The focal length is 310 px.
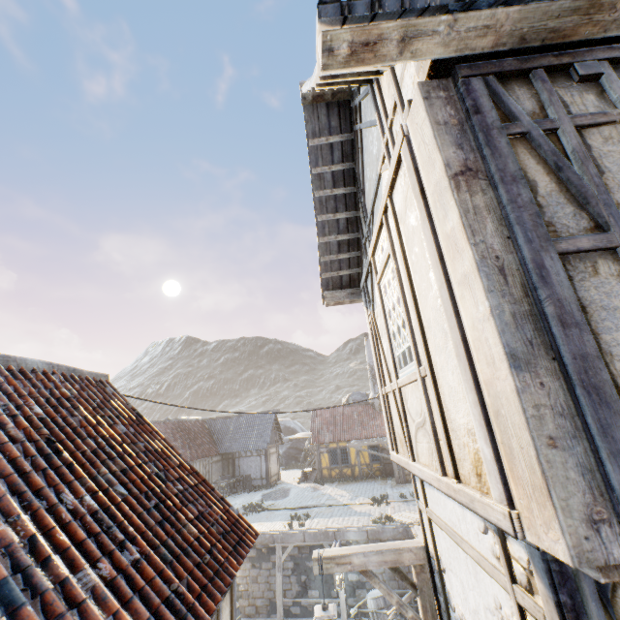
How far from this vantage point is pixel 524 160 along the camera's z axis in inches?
78.4

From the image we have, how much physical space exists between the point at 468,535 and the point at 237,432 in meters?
27.9

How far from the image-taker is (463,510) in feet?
9.52

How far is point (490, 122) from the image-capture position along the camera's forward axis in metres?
2.06

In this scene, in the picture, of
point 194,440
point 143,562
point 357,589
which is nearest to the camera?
point 143,562

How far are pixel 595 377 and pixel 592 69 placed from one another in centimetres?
219

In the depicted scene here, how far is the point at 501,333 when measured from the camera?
167cm

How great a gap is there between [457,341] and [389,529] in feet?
48.6

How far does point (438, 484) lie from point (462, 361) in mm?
1431

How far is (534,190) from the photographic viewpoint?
6.27 ft

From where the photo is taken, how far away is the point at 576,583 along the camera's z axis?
1.72 metres

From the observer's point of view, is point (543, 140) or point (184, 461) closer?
point (543, 140)

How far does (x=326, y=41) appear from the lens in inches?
76.9

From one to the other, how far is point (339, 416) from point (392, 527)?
1423 centimetres

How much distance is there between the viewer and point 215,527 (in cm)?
455

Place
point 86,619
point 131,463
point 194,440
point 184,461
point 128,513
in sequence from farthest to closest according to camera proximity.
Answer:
point 194,440 > point 184,461 > point 131,463 > point 128,513 > point 86,619

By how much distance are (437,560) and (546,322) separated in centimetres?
372

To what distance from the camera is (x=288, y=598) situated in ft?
43.7

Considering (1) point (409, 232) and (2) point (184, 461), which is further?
(2) point (184, 461)

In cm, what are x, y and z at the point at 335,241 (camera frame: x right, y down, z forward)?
(50, -134, 607)

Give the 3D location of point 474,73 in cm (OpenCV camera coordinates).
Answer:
(117, -168, 220)

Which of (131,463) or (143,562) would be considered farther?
(131,463)

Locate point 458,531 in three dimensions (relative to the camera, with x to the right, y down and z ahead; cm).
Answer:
(148, 220, 308)
